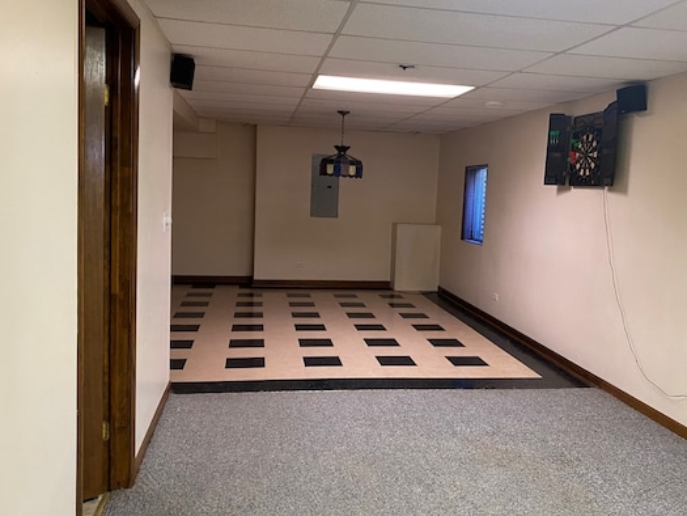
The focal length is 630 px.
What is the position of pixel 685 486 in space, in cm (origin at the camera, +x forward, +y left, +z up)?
(316, -176, -118)

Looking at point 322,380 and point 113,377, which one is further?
point 322,380

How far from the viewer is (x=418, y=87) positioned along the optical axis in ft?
16.9

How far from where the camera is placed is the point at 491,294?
713 centimetres

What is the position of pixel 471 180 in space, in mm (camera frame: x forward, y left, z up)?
(8191, -1688, 1023)

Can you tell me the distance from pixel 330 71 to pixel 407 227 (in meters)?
4.87

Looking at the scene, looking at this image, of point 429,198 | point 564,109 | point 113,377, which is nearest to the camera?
point 113,377

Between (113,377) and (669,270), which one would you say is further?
(669,270)

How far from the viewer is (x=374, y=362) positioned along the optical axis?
5372mm

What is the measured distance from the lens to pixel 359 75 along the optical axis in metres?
4.65

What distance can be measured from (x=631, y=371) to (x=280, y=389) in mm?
2528

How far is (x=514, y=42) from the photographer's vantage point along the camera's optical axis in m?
3.39

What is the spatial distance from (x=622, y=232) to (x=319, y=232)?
17.8 ft

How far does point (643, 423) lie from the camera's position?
4047 millimetres

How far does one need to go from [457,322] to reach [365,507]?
14.5 ft

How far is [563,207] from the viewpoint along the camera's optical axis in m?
5.45

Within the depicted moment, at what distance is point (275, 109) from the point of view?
270 inches

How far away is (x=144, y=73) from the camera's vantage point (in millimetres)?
3157

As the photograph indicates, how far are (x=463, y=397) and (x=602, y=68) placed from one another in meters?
2.41

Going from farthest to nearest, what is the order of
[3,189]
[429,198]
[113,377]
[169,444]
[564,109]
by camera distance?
[429,198], [564,109], [169,444], [113,377], [3,189]

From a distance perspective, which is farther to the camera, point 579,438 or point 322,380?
point 322,380

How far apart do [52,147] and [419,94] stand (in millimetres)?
4144

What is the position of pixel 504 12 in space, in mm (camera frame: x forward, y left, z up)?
(2848, -737, 1122)
